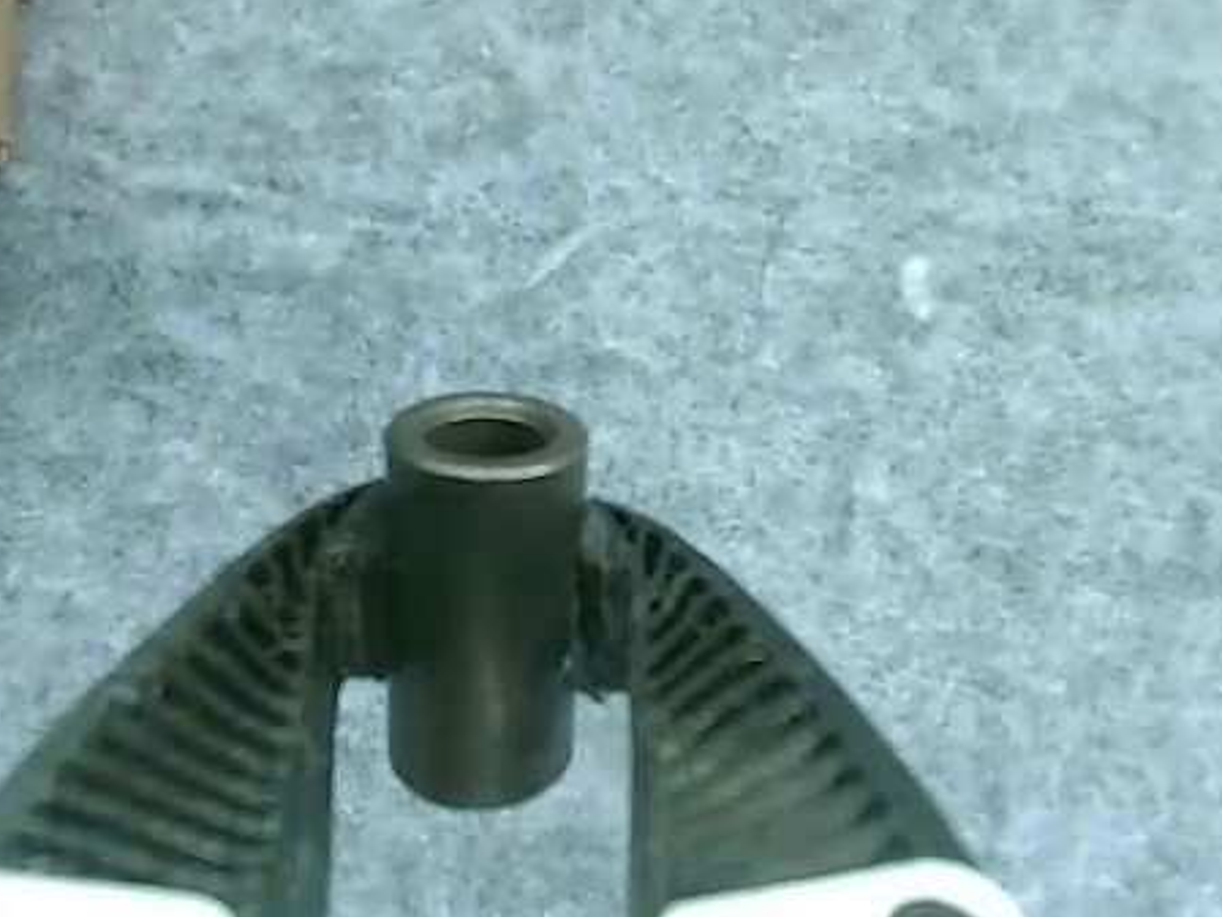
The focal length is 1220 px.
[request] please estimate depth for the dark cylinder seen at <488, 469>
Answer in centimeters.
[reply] 10.0 cm
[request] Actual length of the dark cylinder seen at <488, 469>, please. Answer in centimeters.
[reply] 3.7 cm
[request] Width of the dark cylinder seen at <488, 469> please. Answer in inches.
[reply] 0.6 in
